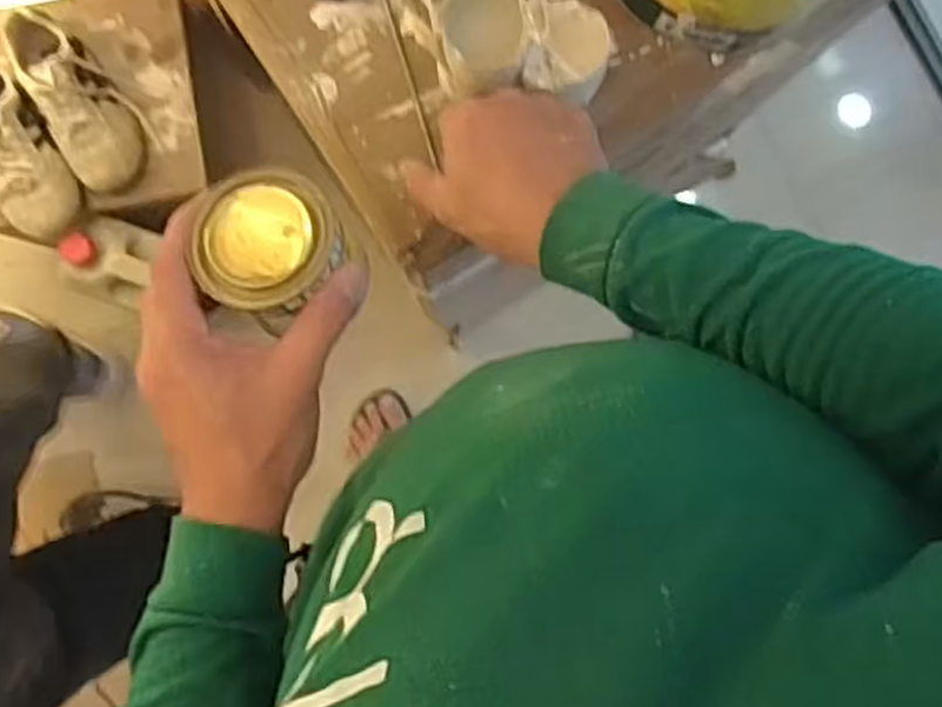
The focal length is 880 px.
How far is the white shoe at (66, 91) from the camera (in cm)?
114.3
